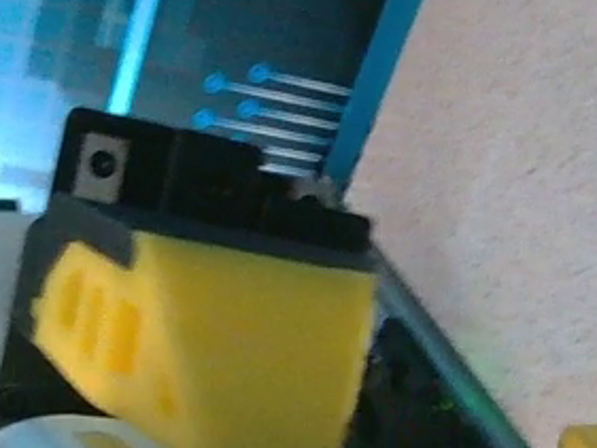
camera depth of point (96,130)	6.6 inches
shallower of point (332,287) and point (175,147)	Point (332,287)
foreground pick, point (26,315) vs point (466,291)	Point (26,315)
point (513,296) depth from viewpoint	21.6 inches
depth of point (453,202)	24.4 inches
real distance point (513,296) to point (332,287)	18.0 inches
